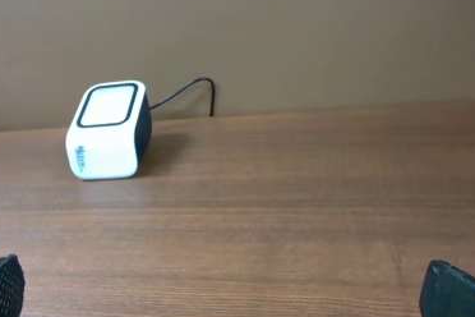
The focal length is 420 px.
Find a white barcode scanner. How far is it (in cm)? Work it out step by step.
Location: (111, 128)
Endpoints: (68, 130), (151, 130)
Apparent size = 151 - 68 = 83 px
Actual size ~ 10.3 cm
Depth = focal length * actual size / apparent size = 420 * 10.3 / 83 = 52.1 cm
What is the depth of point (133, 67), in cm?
63.8
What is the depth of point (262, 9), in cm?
56.9
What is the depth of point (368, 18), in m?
0.56
